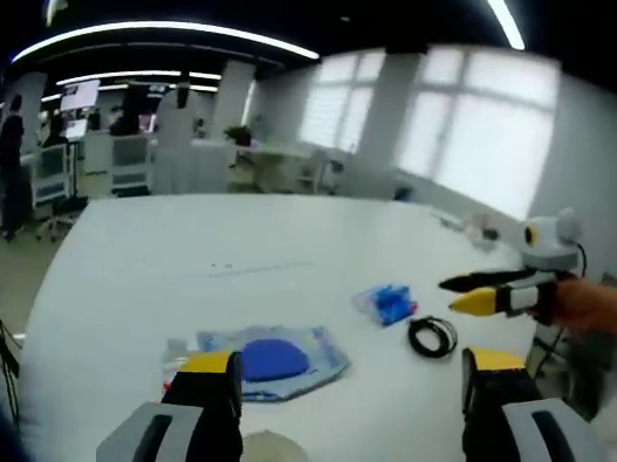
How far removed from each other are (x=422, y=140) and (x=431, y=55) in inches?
47.41

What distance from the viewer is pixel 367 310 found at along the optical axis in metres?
0.50

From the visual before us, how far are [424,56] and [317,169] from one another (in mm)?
2084

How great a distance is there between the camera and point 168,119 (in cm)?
206.2

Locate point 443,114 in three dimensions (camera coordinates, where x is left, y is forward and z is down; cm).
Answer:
(-143.1, 224.9, -134.1)

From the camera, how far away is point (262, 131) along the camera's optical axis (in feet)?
18.80

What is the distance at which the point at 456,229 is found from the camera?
54.41 inches

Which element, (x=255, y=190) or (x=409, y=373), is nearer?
(x=409, y=373)

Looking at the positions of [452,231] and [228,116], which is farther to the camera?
[228,116]

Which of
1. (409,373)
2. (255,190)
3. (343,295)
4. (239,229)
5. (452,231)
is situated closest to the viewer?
(409,373)

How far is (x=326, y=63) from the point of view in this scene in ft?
12.54

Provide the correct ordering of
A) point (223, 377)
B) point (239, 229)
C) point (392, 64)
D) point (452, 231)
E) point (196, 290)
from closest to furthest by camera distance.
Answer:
point (223, 377), point (196, 290), point (239, 229), point (452, 231), point (392, 64)

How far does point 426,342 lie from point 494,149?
7.647ft

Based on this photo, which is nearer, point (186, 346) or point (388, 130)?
point (186, 346)

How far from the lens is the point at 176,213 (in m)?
0.78

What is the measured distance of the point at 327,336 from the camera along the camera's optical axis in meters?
0.39

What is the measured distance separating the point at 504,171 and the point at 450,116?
0.86 meters

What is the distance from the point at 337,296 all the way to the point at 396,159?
2.69 metres

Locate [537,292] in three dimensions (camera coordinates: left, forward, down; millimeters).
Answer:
(-237, 171, 62)

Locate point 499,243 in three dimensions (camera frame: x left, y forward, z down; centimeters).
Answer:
(-131.6, 135.9, 7.0)

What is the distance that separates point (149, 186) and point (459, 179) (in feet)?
10.19

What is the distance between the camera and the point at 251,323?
0.41 meters

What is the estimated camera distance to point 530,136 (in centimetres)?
148.4
